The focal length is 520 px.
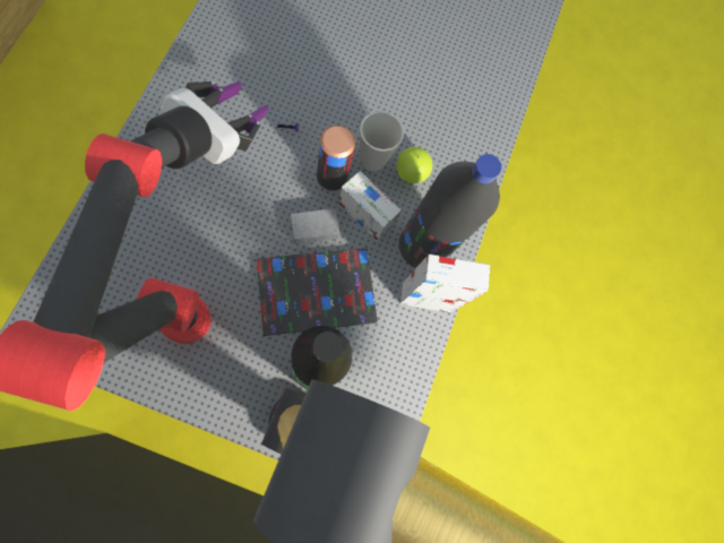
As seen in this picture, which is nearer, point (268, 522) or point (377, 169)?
point (268, 522)

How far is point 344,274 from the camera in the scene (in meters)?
0.85

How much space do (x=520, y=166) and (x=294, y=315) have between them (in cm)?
130.9

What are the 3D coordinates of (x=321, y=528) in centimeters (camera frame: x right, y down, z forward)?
(-1.6, 10.6, 21.4)

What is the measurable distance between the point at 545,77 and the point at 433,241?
59.76 inches

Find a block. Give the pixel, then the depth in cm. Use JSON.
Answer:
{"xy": [315, 226], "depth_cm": 85.0}

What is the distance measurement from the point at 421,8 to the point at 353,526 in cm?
101.7

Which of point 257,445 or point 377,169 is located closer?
point 257,445

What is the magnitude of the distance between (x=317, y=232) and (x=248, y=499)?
0.86 metres

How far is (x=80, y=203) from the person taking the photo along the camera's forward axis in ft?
2.75

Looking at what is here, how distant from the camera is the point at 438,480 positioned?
247 mm

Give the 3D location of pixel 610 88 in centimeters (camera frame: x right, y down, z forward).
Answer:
(94.7, -69.7, 199.1)

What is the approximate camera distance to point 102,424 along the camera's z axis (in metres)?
1.48

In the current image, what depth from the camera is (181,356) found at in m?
0.80

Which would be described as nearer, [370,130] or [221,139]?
[221,139]

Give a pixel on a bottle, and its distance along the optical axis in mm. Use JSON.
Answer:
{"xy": [451, 209], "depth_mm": 652}

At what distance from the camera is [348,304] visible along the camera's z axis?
841mm

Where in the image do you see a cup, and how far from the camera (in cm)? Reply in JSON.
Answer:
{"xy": [379, 136], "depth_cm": 89.8}

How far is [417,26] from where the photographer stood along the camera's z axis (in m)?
1.00

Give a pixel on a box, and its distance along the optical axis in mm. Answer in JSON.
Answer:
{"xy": [445, 283], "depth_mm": 700}

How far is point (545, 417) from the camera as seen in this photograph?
164.8 cm
